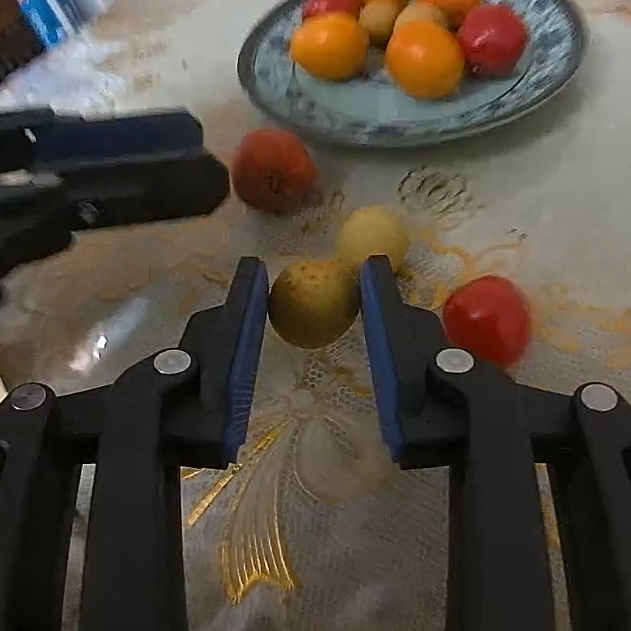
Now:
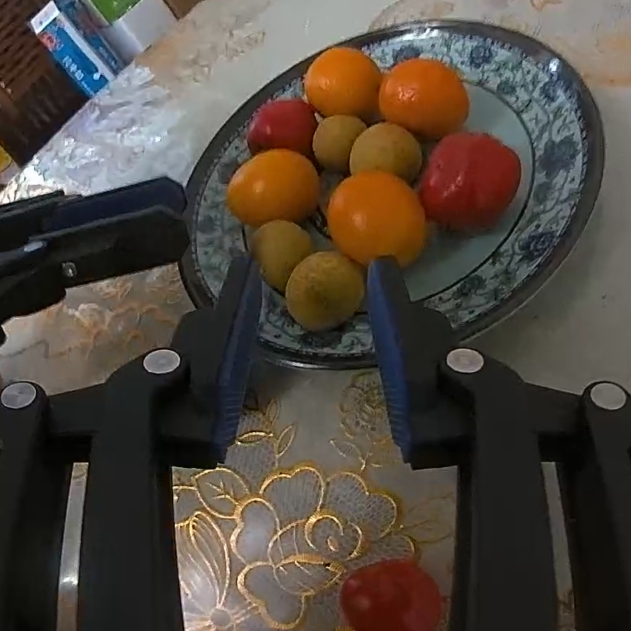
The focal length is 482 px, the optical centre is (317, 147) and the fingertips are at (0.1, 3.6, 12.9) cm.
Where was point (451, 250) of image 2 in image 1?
[477, 89]
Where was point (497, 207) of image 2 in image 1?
[514, 54]
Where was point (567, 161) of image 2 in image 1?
[558, 40]
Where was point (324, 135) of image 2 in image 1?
[370, 10]
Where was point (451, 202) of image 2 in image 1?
[481, 45]
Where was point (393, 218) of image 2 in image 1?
[442, 49]
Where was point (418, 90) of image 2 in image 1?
out of view
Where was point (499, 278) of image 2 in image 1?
[516, 101]
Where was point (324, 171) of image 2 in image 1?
[372, 36]
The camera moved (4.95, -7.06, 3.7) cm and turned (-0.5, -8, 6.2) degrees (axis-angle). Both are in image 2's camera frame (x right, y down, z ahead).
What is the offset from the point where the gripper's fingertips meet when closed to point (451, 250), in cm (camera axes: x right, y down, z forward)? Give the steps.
Same point in image 1: (477, 89)
Lens distortion: small
Corrected for the turn = (477, 89) rotated by (0.5, 8, -6.2) degrees = (548, 59)
Disparity in y = 59 - 250 = -191 px
Pixels from centre = 59 - 147 = -88 px
Depth = (focal length · move down - pixels from centre · move ahead) / disparity = (482 · (-7.06) - (-88) · 3.7) / (-191) = (-3402.92 - (-325.6)) / (-191) = -3077.32 / (-191) = 16.1 cm
Right of the camera ≈ 4.7 cm
Down from the camera ≈ 3.6 cm
Offset = (right, down, depth) - fingertips = (4.7, 3.6, 16.1) - (0.1, 3.6, 12.9) = (4.6, 0.0, 3.2) cm
Is that point where the fingertips would close? no
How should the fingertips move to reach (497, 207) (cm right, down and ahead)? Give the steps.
Same point in image 1: (514, 54)
Lens distortion: too large to triangulate
Depth ≈ 13.9 cm
Right of the camera ≈ 5.5 cm
Down from the camera ≈ 1.8 cm
Offset = (right, down, depth) - fingertips = (5.5, 1.8, 13.9) - (0.1, 3.6, 12.9) = (5.4, -1.8, 1.0) cm
Is that point where the fingertips would close? no
